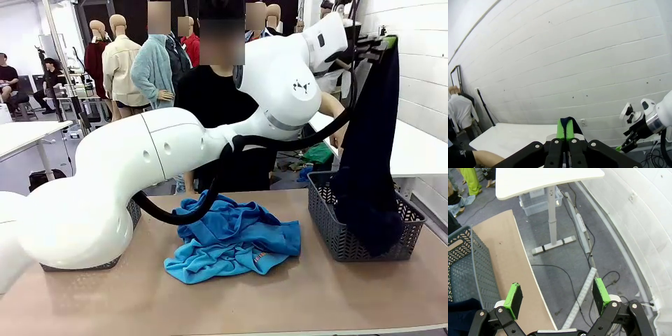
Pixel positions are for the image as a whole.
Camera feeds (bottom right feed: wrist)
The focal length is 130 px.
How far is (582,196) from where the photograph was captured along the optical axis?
5.519 ft

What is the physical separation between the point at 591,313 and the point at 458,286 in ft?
3.663

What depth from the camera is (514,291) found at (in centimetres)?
11.5

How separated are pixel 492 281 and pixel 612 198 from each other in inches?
55.37

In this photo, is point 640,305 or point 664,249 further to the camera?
point 664,249

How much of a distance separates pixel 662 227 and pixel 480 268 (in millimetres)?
1142

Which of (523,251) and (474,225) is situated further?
(474,225)

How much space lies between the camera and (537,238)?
1427 millimetres

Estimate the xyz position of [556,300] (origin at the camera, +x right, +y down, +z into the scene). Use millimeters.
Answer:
(-33, 431, 1181)

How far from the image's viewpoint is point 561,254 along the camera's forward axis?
1355mm

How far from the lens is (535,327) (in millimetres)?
306

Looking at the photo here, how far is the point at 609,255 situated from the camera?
1344 mm

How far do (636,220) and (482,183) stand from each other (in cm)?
266.9

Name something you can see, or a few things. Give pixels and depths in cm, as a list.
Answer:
- basket [469,262]: 37.3 cm
- white table [545,178]: 54.2 cm

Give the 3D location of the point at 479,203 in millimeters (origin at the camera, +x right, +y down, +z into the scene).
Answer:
(-1326, -867, 1682)

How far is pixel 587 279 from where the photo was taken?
122.4 cm

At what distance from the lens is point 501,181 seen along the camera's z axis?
555mm

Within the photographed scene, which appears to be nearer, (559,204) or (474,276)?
(474,276)
